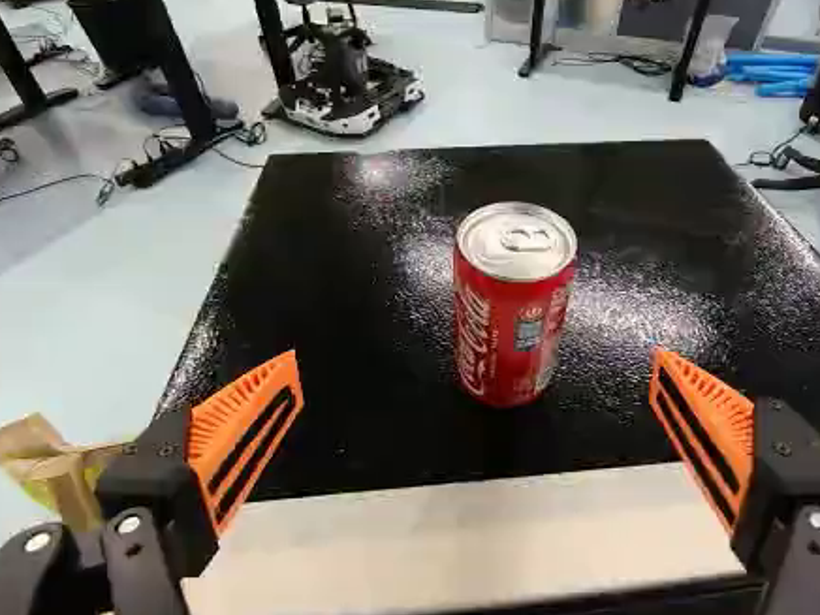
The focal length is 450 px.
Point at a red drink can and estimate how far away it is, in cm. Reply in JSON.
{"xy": [510, 313], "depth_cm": 20.4}
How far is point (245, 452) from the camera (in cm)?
14.3
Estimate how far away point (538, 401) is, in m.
0.260
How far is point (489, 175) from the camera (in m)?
0.432
